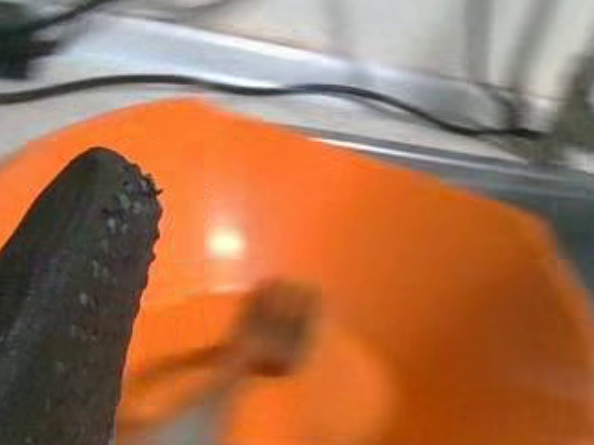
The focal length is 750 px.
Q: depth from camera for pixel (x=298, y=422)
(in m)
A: 0.256 meters.
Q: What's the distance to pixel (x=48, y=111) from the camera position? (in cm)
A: 41.1 centimeters.
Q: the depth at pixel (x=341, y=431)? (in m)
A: 0.259 meters.
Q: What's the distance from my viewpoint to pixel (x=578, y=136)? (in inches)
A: 21.2 inches.
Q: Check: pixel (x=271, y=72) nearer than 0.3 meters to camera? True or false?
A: False.
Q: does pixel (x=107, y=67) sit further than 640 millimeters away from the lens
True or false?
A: False.
